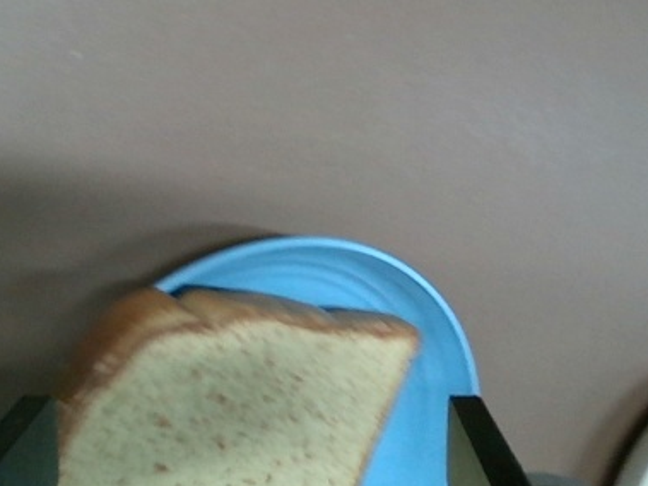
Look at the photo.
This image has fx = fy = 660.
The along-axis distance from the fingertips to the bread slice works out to 5.7 cm.
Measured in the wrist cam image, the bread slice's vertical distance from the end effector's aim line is 2.9 cm down.
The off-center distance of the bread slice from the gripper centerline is 1.4 cm left.
